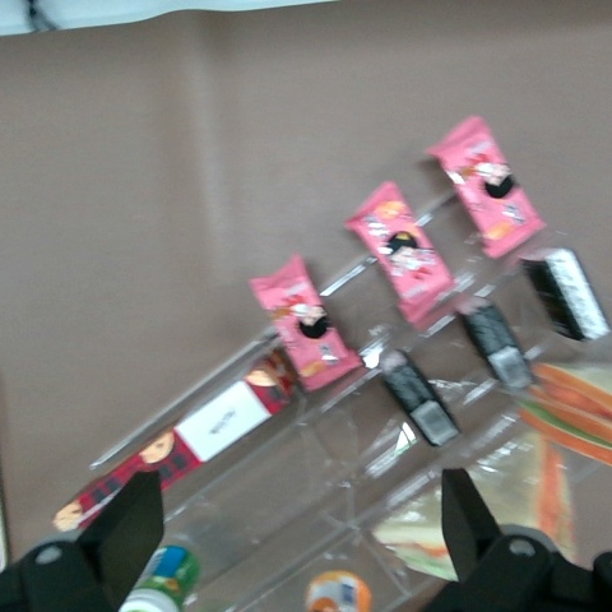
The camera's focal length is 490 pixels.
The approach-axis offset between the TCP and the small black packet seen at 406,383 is 9.1 in.
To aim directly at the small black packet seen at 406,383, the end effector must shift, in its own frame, down.
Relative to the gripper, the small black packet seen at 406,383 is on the right.
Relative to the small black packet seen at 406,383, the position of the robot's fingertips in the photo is lower.
